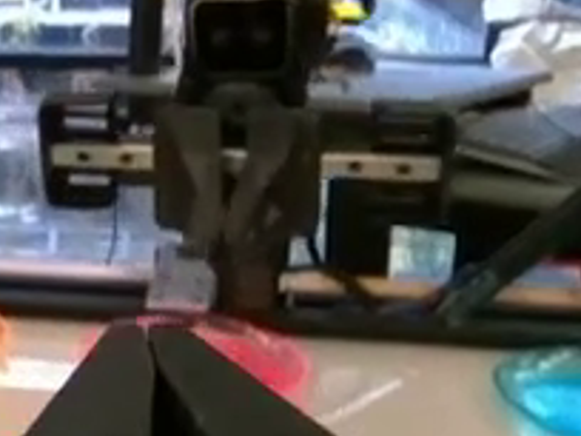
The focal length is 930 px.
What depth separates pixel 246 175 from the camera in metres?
0.387

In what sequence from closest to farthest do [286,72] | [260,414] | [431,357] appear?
[260,414]
[286,72]
[431,357]

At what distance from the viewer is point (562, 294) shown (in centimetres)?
85.0

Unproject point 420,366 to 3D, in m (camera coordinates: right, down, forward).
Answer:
(0.088, 0.106, 0.708)

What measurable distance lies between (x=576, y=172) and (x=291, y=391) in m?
0.525

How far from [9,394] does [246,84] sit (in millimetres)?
300

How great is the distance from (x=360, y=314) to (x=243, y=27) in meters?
0.400

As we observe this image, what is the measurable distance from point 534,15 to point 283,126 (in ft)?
10.462

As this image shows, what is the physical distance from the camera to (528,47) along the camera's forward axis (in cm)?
314.6

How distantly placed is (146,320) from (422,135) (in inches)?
14.39

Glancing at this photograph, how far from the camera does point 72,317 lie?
73.6cm

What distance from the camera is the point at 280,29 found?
1.310ft

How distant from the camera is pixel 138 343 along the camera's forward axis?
0.325ft

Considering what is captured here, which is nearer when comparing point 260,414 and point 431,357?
point 260,414

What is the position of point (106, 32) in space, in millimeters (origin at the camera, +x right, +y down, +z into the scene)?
(-629, -640, 3130)

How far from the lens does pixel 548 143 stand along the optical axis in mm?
1155

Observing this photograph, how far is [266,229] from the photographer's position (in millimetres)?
380

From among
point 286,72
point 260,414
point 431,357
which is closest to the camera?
point 260,414

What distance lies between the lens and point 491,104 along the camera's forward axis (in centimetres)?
129.1

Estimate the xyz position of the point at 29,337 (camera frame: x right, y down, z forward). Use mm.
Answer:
(-199, 93, 690)

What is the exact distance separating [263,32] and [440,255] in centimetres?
73.3

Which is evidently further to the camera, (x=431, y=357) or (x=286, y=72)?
(x=431, y=357)
